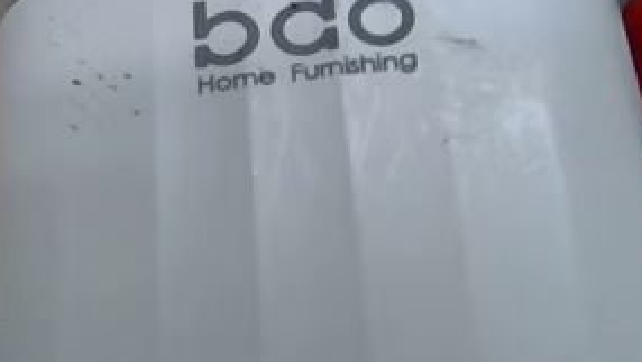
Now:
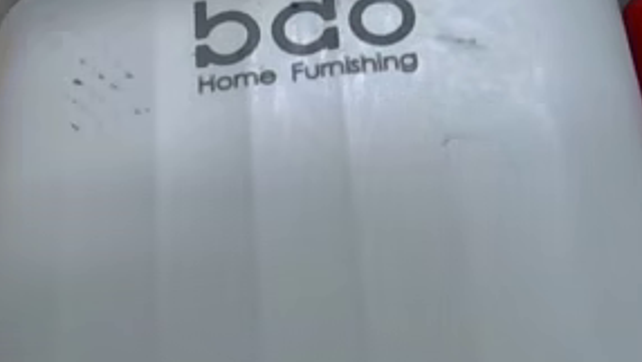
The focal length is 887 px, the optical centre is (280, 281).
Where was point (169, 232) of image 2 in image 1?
moved
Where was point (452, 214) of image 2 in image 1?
moved
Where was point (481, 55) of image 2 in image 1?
moved
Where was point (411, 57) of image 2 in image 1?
moved
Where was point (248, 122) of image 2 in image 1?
moved
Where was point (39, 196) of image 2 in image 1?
moved
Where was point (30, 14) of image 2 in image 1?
moved
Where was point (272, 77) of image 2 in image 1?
moved
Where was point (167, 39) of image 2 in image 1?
moved
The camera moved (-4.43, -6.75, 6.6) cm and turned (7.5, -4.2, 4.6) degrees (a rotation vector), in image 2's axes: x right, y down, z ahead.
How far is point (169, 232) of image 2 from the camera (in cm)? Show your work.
Same point in image 1: it moved, so can't triangulate
Depth by eye ≈ 6.9 cm
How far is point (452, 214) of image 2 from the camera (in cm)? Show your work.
Same point in image 1: it moved, so can't triangulate
Depth by eye ≈ 6.7 cm
